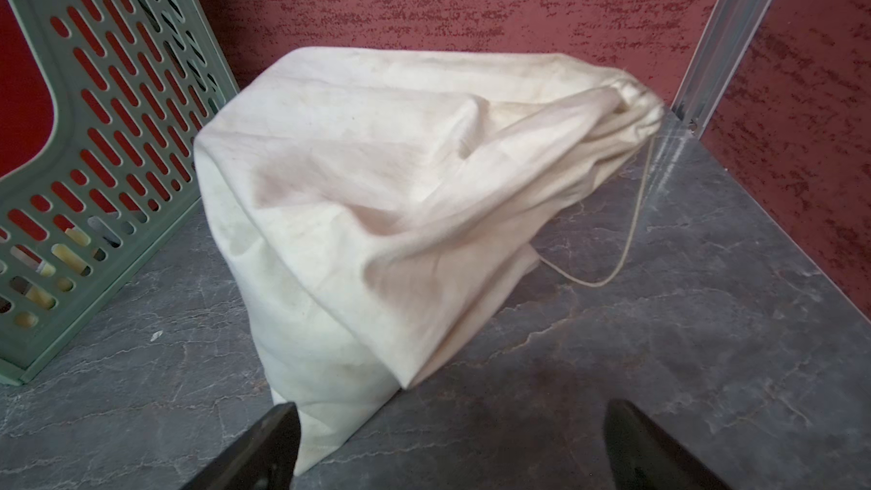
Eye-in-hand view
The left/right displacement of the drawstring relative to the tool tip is fifteen centimetres to the right.
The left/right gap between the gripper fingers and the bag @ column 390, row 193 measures two centimetres to the left.
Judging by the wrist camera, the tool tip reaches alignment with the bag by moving up.
